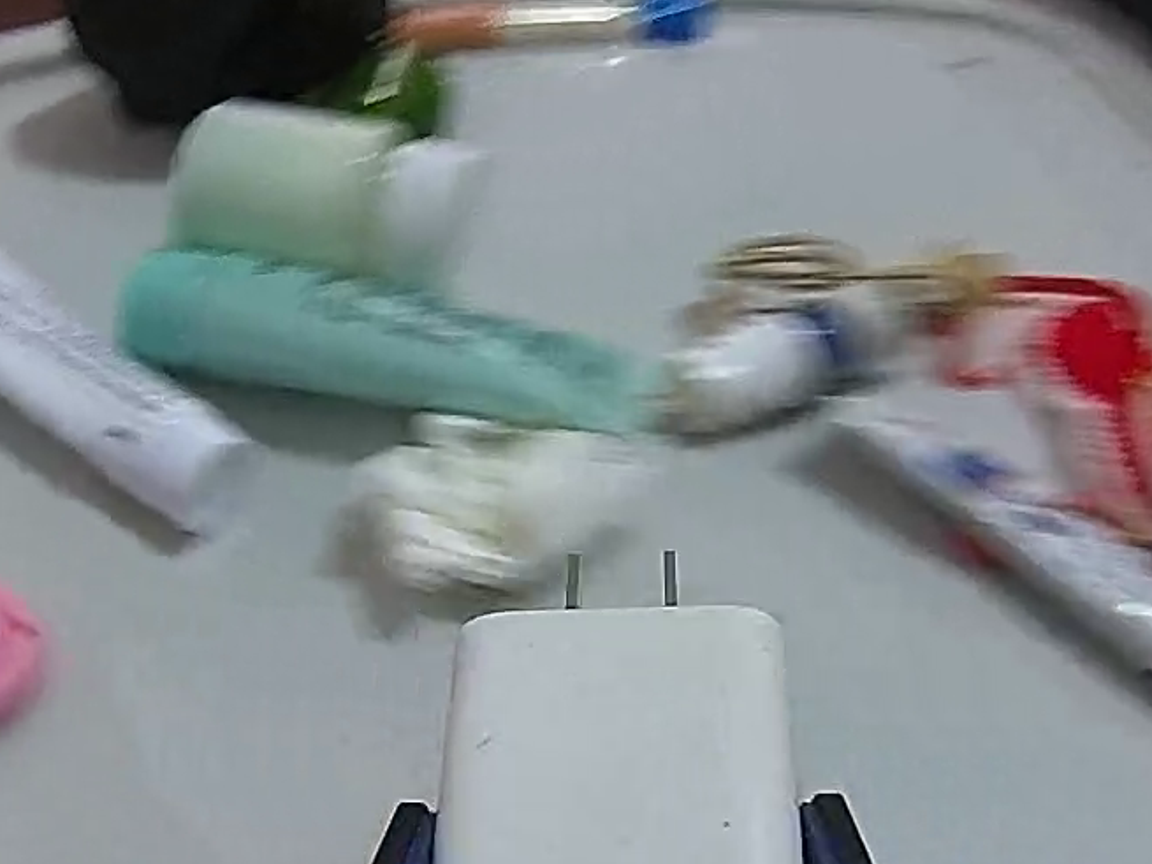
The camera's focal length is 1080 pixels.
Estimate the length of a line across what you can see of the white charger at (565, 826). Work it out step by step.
Real size ~ 3.7 cm
Edges: (437, 826), (797, 826)
Size in the image = 797 - 437 = 360 px
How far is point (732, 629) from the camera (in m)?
0.12
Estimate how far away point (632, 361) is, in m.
0.26
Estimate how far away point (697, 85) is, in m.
0.34
